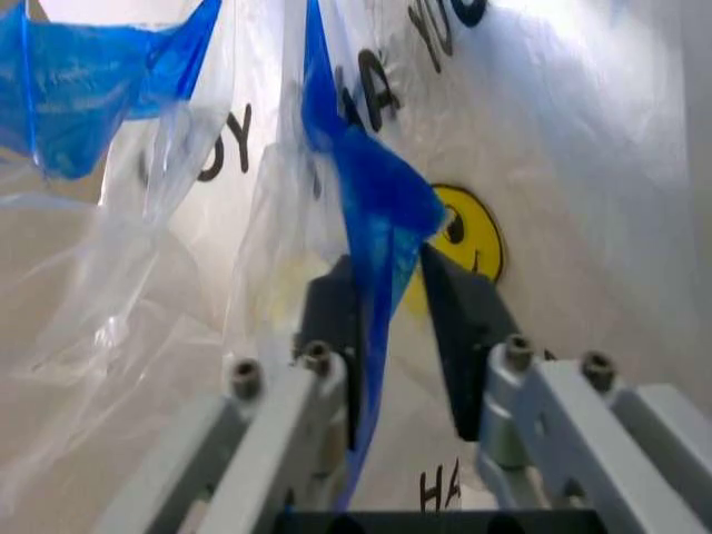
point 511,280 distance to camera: 8 in.
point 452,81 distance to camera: 7 in.
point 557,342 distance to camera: 7 in.
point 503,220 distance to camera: 7 in.
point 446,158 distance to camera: 8 in.
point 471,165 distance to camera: 7 in.
